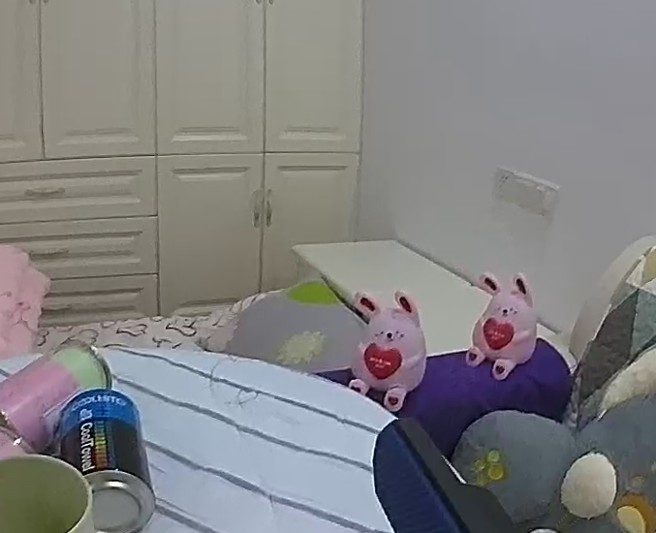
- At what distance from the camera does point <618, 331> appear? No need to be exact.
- Depth: 0.95 m.
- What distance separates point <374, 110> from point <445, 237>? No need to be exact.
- I get 0.60 m.
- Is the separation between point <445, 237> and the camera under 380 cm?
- yes
